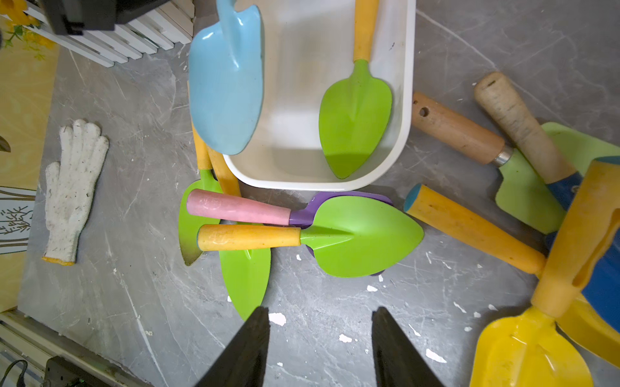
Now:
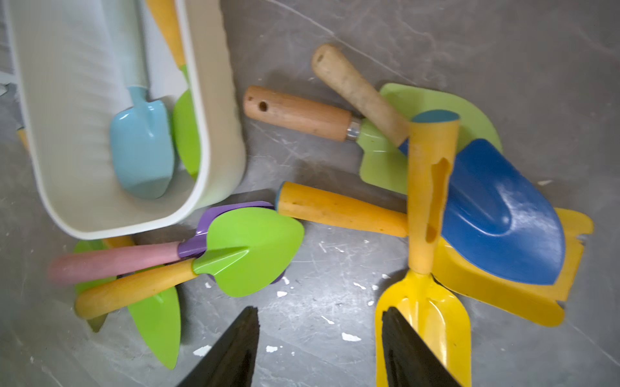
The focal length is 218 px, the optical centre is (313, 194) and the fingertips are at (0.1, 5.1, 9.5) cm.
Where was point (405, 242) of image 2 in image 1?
[526, 280]
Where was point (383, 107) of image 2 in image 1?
[548, 142]
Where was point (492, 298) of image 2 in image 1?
out of view
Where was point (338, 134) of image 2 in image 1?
[486, 156]
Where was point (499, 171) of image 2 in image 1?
out of view
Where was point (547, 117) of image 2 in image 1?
out of view
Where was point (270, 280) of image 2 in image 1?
[371, 272]
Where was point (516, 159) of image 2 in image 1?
out of view
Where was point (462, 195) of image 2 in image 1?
[617, 252]
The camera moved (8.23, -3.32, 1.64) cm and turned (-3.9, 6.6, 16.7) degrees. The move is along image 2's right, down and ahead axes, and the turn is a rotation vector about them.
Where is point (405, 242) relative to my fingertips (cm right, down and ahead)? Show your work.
Match in image 1: (526, 280)
Lens distortion: small
With the camera's turn undone = (526, 280) rotated by (3.9, -6.6, -16.7) degrees = (491, 202)
Shift in x = 491 - 405 = 86 px
Pixels from centre = 491 - 313 = 178 px
Depth = (focal length * move right - pixels from centre * move ahead) / shift = (218 * 8.23 - 178 * 1.64) / 86 = (1794.14 - 291.92) / 86 = 1502.22 / 86 = 17.5 cm
Right of the camera ~ 7.4 cm
Down from the camera ~ 3.6 cm
Offset = (right, down, depth) - fingertips = (7.4, 3.6, 17.5) - (0.1, 5.1, 9.5) = (7.3, -1.5, 8.0) cm
Between the fingers? no
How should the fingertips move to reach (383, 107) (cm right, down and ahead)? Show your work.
Match in image 1: (548, 142)
Lens distortion: small
With the camera's turn undone = (548, 142) rotated by (3.9, -6.6, -16.7) degrees = (481, 75)
Shift in x = 481 - 383 = 98 px
Pixels from centre = 481 - 313 = 168 px
Depth = (focal length * move right - pixels from centre * move ahead) / shift = (218 * 8.23 - 168 * 1.64) / 98 = (1794.14 - 275.52) / 98 = 1518.62 / 98 = 15.5 cm
Right of the camera ~ 5.0 cm
Down from the camera ~ -5.7 cm
Offset = (right, down, depth) - fingertips = (5.0, -5.7, 15.5) - (0.1, 5.1, 9.5) = (4.9, -10.8, 6.0) cm
Between the fingers? no
